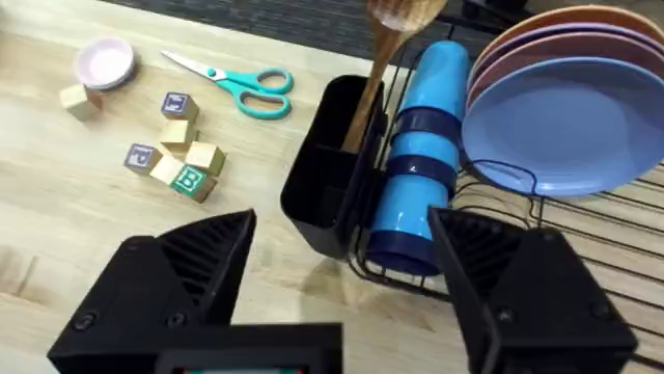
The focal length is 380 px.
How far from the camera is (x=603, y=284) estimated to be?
405 mm

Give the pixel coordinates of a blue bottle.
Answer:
(419, 156)

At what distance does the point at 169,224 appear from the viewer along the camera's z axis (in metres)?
0.44

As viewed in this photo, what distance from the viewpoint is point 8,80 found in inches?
20.70

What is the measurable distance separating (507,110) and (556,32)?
0.265 ft

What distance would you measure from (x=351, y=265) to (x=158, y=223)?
230mm

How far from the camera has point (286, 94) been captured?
50.4cm

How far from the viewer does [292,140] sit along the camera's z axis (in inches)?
18.89

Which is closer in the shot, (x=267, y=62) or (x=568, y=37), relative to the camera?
(x=568, y=37)

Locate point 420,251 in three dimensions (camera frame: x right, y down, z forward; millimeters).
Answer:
(73, 61, 331)

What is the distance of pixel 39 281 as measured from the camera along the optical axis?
1.391 ft

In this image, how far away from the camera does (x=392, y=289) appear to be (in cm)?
41.1

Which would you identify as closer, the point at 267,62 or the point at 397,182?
the point at 397,182

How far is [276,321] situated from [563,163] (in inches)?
13.62

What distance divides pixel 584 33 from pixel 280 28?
153.8cm

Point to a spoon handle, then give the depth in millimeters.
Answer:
(369, 88), 352 millimeters

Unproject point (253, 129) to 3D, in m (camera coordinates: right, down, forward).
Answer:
(-0.106, -0.067, 0.487)

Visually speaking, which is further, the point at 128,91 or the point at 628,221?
the point at 128,91

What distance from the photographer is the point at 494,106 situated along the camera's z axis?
0.37 meters
